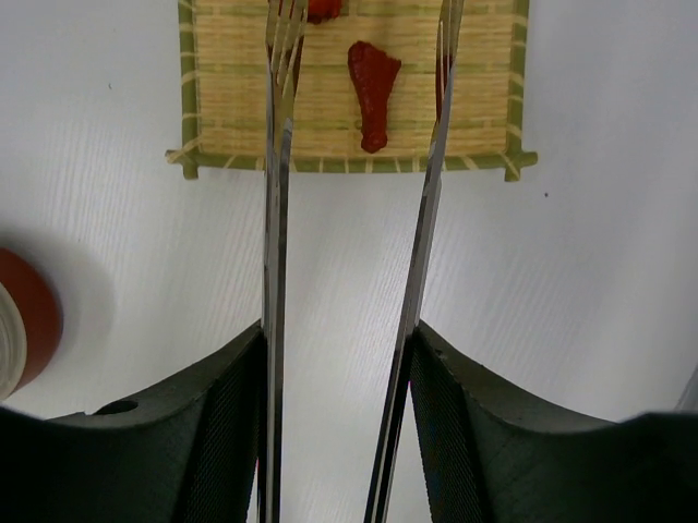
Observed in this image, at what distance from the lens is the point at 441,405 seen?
0.307 feet

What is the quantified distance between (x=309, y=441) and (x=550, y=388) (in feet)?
0.602

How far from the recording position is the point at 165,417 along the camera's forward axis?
0.215ft

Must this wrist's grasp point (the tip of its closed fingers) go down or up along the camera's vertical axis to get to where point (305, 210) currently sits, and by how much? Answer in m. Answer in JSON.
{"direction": "up", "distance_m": 0.057}

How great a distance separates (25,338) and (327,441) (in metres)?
0.216

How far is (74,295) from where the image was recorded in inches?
11.97

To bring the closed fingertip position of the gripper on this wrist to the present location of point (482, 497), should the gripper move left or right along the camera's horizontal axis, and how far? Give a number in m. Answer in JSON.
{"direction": "right", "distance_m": 0.025}

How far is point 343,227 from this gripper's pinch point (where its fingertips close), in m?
0.148

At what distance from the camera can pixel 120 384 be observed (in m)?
0.317

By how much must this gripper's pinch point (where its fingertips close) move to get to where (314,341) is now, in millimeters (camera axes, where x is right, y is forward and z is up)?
(-21, 158, -35)

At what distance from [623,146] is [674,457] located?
0.992 feet

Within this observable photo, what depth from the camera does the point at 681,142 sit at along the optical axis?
0.275 meters

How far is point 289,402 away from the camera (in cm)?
31.7

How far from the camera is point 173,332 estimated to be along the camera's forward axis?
1.011ft

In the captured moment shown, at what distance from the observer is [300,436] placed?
0.323 meters

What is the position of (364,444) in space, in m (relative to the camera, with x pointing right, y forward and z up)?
(0.012, 0.323, -0.136)

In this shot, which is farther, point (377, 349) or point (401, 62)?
point (377, 349)

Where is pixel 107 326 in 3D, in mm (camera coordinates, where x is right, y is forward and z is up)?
(-176, 308, -44)

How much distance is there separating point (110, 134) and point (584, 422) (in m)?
0.311

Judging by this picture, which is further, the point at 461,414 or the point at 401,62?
the point at 401,62

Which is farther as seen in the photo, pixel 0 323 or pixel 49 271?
pixel 49 271

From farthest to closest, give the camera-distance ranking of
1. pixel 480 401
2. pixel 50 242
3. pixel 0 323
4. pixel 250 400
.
1. pixel 50 242
2. pixel 0 323
3. pixel 250 400
4. pixel 480 401

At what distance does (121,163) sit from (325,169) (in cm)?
13.8

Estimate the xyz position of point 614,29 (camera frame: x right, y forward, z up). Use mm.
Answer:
(165, 262, 146)

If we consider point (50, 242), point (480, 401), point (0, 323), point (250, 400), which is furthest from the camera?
point (50, 242)

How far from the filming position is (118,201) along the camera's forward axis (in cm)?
29.0

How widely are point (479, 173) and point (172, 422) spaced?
0.850 ft
